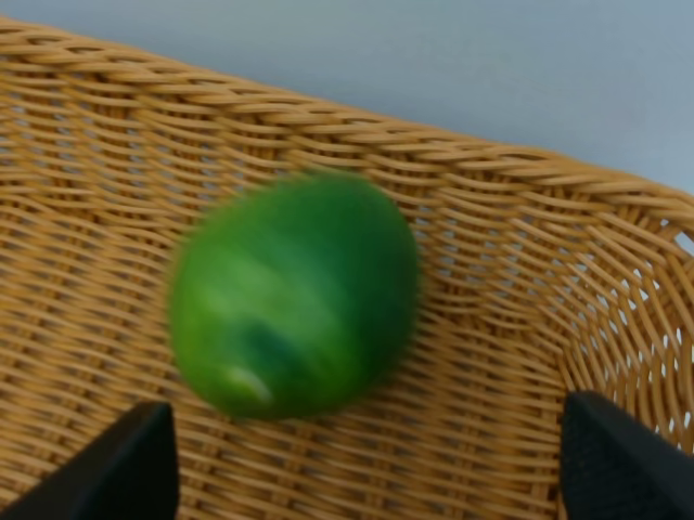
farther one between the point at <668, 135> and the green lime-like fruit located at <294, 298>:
point at <668, 135>
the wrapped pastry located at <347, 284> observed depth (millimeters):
No wrapped pastry visible.
